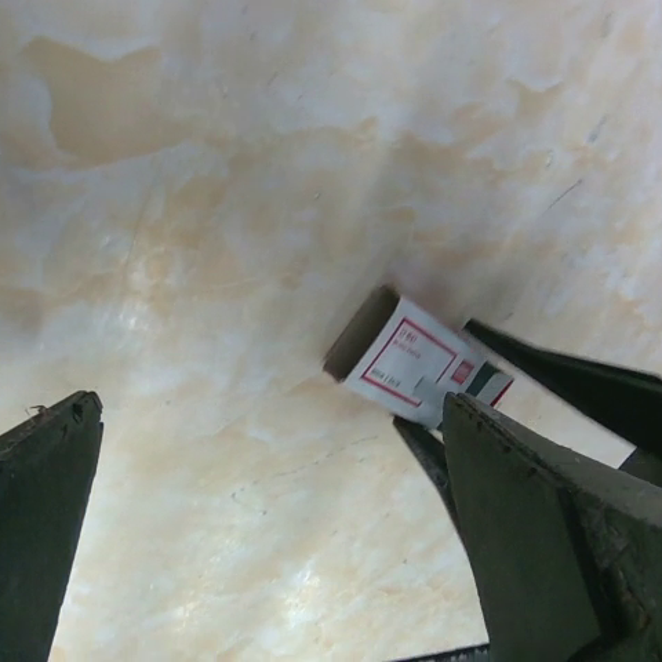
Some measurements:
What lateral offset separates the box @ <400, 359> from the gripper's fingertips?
It comes to 4.8 centimetres right.

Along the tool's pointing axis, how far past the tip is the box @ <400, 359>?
That'd be 5.4 centimetres.

